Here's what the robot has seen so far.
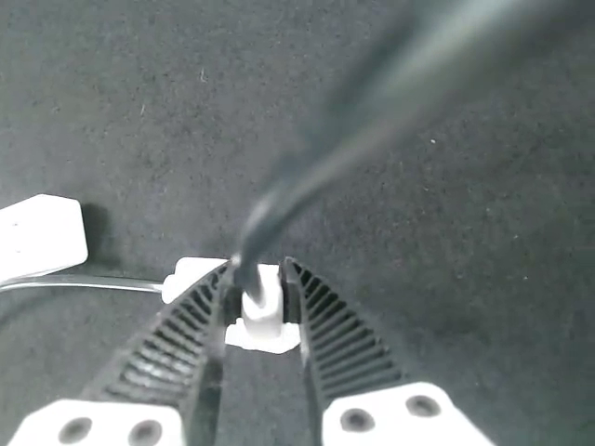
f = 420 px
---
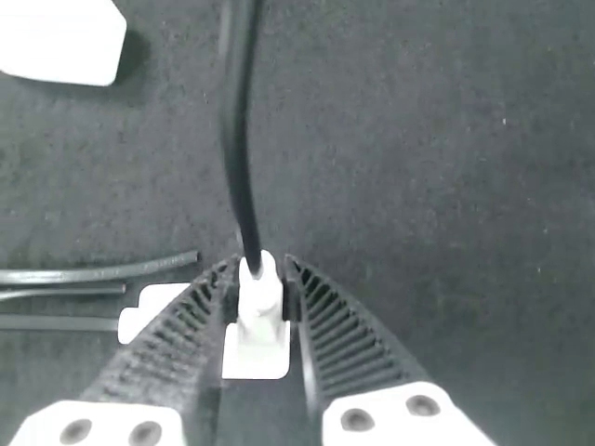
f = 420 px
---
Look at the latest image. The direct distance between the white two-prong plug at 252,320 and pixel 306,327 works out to two centimetres.
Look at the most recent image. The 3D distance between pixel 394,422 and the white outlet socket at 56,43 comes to seventeen centimetres.
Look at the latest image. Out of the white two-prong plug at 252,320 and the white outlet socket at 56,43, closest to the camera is the white two-prong plug.
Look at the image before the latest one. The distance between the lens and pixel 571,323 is fourteen centimetres.
